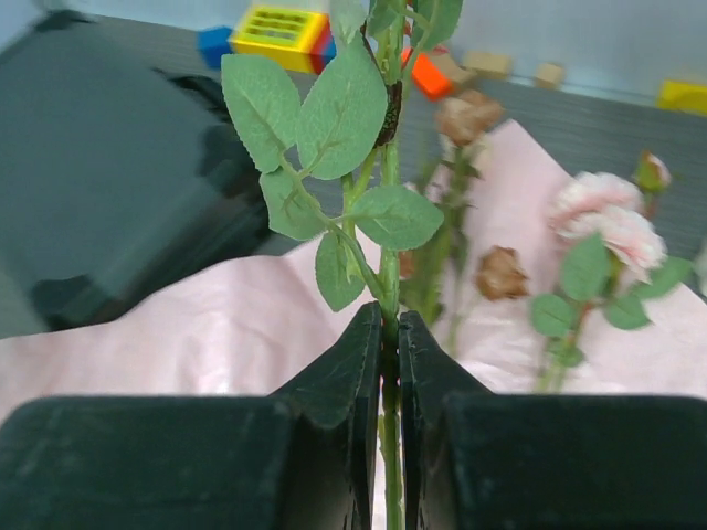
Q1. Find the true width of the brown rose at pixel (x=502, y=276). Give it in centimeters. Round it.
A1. My estimate is 4 centimeters.

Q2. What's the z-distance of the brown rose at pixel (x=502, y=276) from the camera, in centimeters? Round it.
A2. It's about 38 centimeters away.

